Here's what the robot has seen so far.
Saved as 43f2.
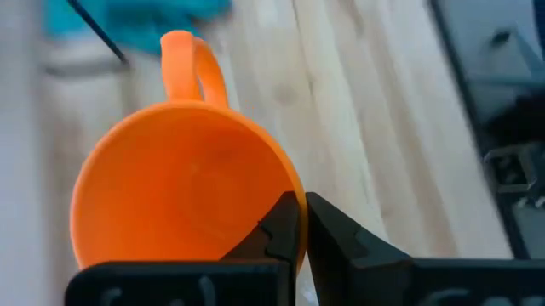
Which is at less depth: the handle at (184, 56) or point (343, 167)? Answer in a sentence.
Between the handle at (184, 56) and point (343, 167), the lens is nearest to the handle at (184, 56).
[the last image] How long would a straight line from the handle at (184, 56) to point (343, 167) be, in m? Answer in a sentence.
As the crow flies, the handle at (184, 56) to point (343, 167) is 0.246m.
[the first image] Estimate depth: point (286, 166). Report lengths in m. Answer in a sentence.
By my estimate, point (286, 166) is 0.094m from the camera.
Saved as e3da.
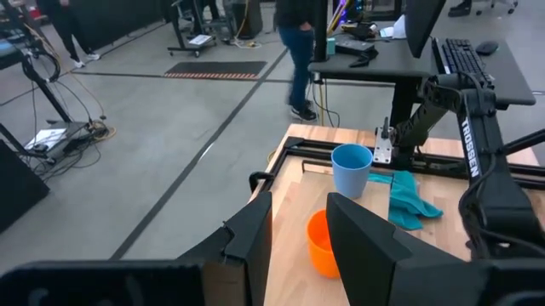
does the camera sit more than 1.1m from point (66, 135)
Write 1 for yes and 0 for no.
1
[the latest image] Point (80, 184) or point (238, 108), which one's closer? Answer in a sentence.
Between point (238, 108) and point (80, 184), the one that comes first in depth is point (80, 184).
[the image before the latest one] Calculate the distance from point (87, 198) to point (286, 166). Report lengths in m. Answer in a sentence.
The 3D distance between point (87, 198) and point (286, 166) comes to 0.073m.
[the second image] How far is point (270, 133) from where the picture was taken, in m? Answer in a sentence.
From where the picture was taken, point (270, 133) is about 2.562m away.
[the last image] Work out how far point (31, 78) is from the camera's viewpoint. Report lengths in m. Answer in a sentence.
The depth of point (31, 78) is 2.529m.
